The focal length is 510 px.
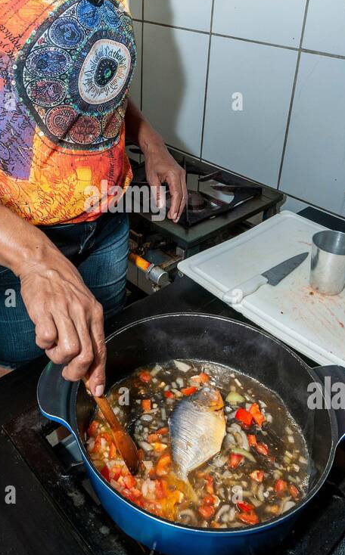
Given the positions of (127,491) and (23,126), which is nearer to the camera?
(127,491)

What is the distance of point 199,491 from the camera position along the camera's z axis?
682 mm

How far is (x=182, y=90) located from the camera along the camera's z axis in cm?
158

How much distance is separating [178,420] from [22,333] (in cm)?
42

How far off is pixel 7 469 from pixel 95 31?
0.71 meters

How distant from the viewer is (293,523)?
58 centimetres

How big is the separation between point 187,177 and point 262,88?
0.35 meters

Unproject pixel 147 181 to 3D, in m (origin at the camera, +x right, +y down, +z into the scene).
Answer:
(-0.07, -0.25, 1.29)

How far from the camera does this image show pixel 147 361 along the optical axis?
834 mm

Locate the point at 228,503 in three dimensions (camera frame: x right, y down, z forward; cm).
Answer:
(7, 28, 67)

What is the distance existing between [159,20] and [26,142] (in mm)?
930

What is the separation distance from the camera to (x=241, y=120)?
1.45m

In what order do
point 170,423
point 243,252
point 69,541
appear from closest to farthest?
1. point 69,541
2. point 170,423
3. point 243,252

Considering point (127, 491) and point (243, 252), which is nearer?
point (127, 491)

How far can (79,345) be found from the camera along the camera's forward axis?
0.64 metres

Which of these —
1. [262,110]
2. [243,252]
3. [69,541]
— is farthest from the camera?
[262,110]

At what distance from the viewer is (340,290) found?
100 centimetres

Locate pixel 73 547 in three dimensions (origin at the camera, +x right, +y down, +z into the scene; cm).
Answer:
(-12, 31, 60)

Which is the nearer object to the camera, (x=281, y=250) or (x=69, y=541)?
(x=69, y=541)

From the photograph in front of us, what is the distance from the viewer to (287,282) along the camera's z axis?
3.34ft

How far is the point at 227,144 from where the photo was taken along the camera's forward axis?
60.0 inches

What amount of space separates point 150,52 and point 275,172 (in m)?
0.61

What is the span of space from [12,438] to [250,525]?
324mm
